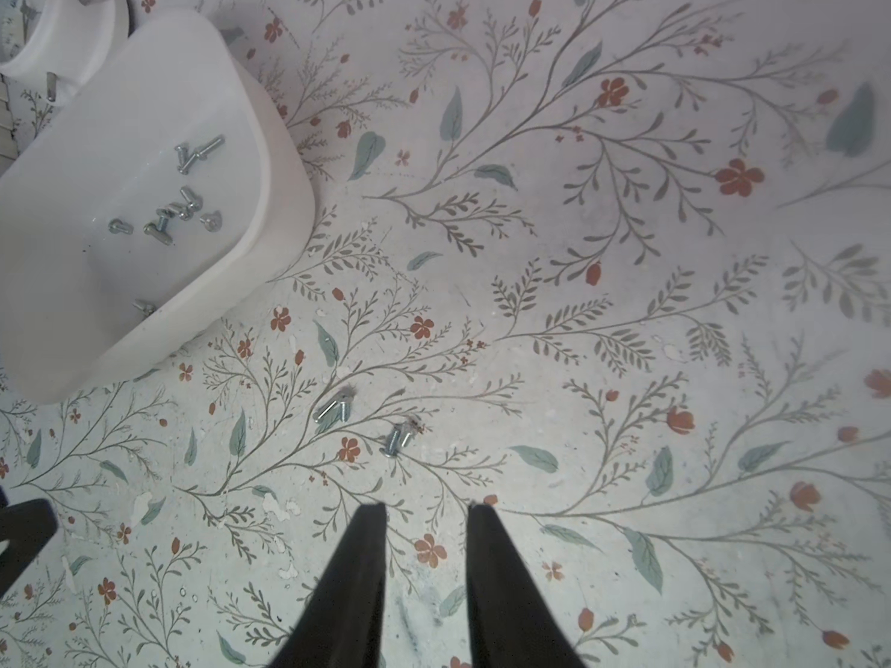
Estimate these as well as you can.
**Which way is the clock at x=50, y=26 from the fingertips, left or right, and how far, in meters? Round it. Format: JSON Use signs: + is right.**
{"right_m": -0.29}

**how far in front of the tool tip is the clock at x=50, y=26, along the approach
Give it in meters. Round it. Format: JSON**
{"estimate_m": 0.29}

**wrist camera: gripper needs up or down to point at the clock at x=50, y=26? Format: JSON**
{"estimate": "up"}

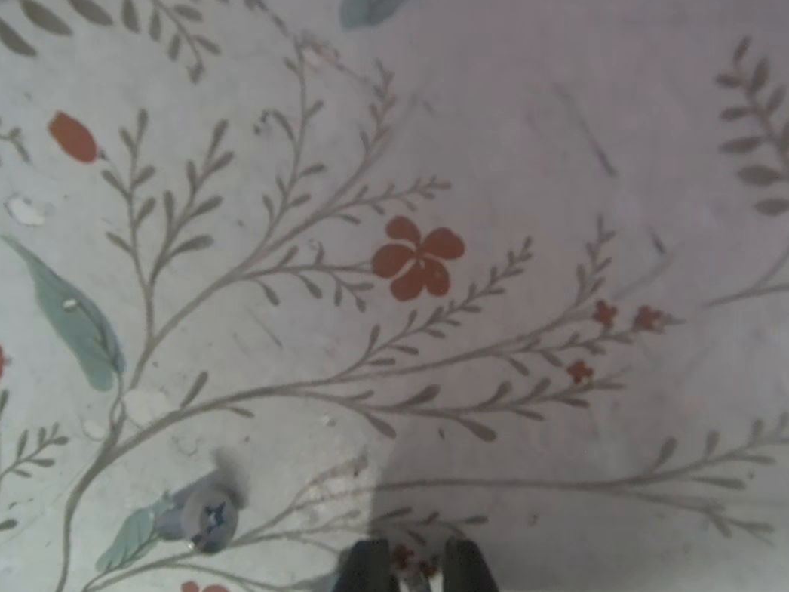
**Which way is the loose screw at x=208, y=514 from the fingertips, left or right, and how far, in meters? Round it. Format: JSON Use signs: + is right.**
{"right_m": -0.04}

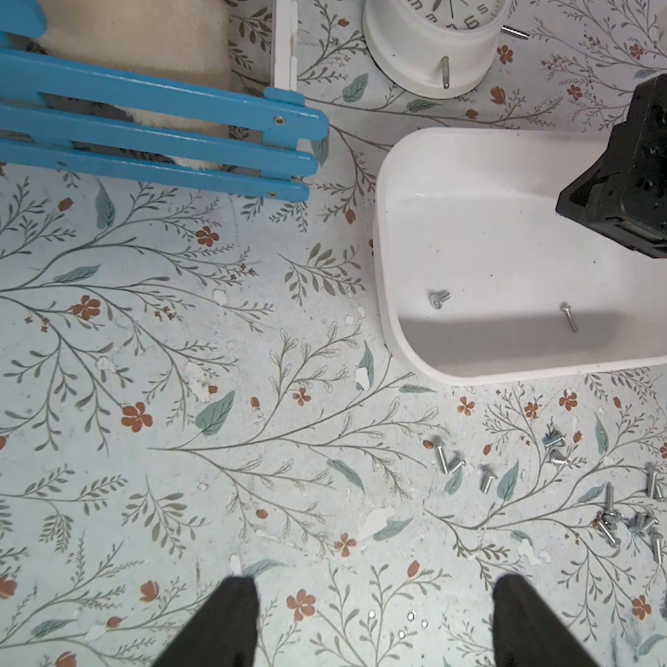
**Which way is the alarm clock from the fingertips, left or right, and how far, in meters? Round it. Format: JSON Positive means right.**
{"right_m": 0.03}

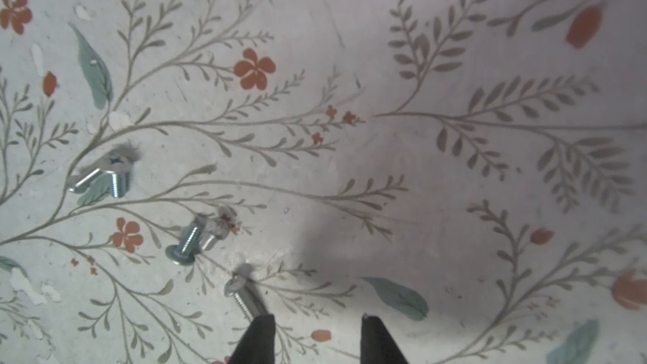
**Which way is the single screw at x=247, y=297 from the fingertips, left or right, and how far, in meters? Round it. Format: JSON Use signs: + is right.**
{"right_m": -0.03}

